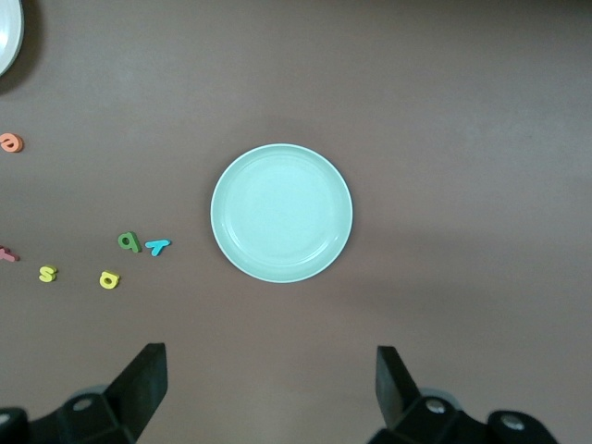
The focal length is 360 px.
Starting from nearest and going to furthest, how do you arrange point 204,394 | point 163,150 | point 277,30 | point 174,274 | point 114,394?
point 114,394
point 277,30
point 163,150
point 174,274
point 204,394

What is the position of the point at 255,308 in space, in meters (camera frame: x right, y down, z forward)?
(-0.066, 0.132, 0.557)

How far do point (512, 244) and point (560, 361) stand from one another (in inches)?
8.72

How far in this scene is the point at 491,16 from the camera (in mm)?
472

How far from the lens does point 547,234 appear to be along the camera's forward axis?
0.535 meters

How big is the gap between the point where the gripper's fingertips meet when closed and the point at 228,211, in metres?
0.369

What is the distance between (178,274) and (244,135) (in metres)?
0.232

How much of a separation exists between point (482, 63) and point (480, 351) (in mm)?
436

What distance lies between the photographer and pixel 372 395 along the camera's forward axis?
589 mm

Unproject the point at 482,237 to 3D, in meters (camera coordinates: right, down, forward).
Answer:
(0.276, 0.021, 0.534)

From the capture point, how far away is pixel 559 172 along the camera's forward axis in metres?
0.516

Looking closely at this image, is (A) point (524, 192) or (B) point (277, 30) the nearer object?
(B) point (277, 30)

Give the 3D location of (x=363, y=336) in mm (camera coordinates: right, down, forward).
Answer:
(103, 179, 567)

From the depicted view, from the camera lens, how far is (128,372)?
0.122 m

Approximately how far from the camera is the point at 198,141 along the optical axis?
19.82 inches

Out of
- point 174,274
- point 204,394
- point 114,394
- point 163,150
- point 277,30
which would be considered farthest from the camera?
point 204,394

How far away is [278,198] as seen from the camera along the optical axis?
515mm

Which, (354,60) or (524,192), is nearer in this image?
(354,60)

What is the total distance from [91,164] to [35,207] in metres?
0.110

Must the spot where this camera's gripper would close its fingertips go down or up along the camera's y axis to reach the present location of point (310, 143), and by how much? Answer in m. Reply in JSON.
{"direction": "up", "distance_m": 0.172}

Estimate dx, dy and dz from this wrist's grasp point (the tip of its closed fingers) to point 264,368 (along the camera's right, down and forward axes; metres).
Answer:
(-0.045, 0.176, 0.416)

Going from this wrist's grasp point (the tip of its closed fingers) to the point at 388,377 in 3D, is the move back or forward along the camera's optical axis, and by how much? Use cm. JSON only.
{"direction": "back", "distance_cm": 3.4}

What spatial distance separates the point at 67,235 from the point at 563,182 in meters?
0.739

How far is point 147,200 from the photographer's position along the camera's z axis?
52.0 centimetres

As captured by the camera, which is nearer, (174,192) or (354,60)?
(354,60)

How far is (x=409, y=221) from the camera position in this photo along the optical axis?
0.529 m

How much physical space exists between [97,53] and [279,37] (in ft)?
0.808
